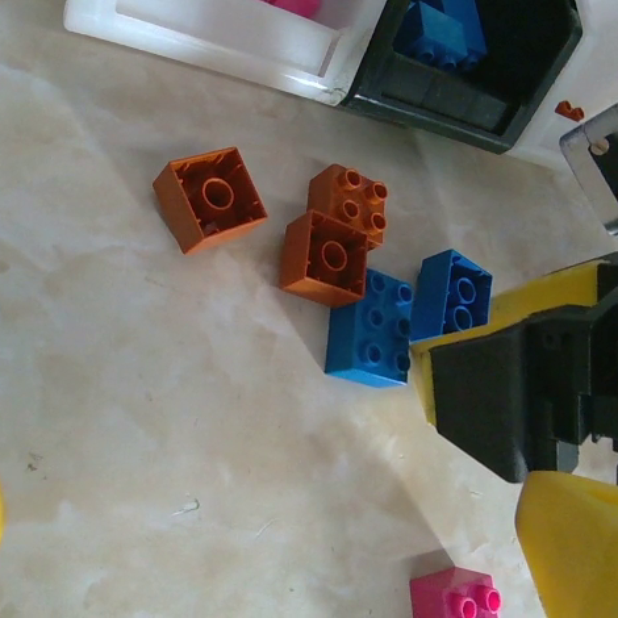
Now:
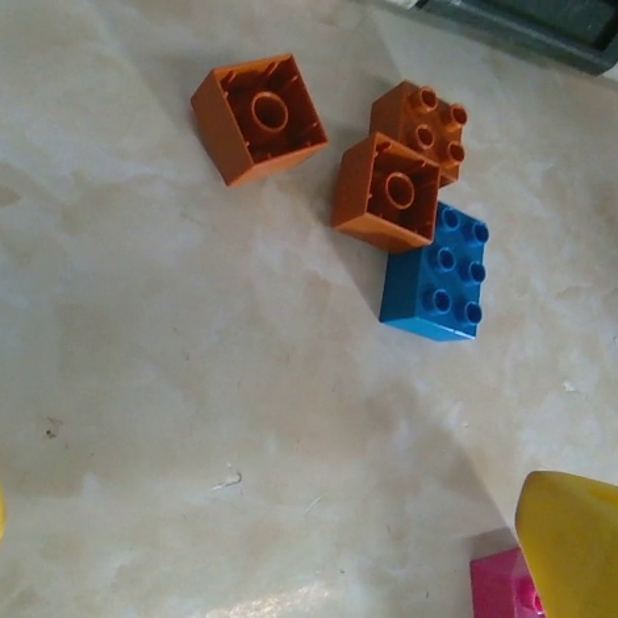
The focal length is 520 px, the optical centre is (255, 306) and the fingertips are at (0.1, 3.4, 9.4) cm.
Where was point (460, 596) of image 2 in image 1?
[401, 612]
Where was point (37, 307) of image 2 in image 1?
[22, 358]
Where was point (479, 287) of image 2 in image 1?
[406, 339]
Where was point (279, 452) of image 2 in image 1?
[232, 482]
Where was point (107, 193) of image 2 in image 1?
[82, 262]
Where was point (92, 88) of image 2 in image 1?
[71, 176]
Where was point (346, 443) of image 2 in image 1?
[292, 473]
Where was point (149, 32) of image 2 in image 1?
[119, 129]
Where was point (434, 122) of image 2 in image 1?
[360, 197]
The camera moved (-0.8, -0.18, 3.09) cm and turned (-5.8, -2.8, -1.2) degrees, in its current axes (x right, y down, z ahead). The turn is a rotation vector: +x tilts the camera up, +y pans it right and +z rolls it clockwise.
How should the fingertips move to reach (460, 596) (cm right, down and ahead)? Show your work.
In image 1: (401, 612)
Lens distortion: small
Corrected for the turn = (401, 612) rotated by (5.8, 2.8, 1.2) degrees = (415, 552)
Parallax in x = 415 - 460 = -45 px
Pixels from centre = 415 - 255 = 160 px
Depth = (focal length * move right - pixels from centre * move ahead) / parallax = (520 * (-0.8) - 160 * 3.09) / (-45) = (-416 - 494.4) / (-45) = -910.4 / (-45) = 20.2 cm
Right of the camera ≈ 8.1 cm
Down from the camera ≈ 11.4 cm
Offset = (right, down, depth) - fingertips = (8.1, 11.4, 20.2) - (0.1, 3.4, 9.4) = (8.0, 8.0, 10.8) cm
If I closed now, would that point be between the fingertips? no
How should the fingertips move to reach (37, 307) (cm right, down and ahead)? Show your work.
In image 1: (22, 358)
Lens distortion: small
Corrected for the turn = (22, 358) rotated by (5.8, 2.8, 1.2) degrees = (52, 300)
Parallax in x = 52 - 37 = 15 px
Pixels from centre = 52 - 255 = -203 px
Depth = (focal length * move right - pixels from centre * move ahead) / parallax = (520 * (-0.8) - (-203) * 3.09) / 15 = (-416 - (-627.27)) / 15 = 211.27 / 15 = 14.1 cm
Right of the camera = (x - centre x) * depth / focal length = (37 - 255) * 14.1 / 520 = -5.9 cm
Down from the camera = (y - centre y) * depth / focal length = (307 - 306) * 14.1 / 520 = 0.0 cm
Offset = (right, down, depth) - fingertips = (-5.9, 0.0, 14.1) - (0.1, 3.4, 9.4) = (-6.0, -3.4, 4.7) cm
If I closed now, would that point be between the fingertips? no
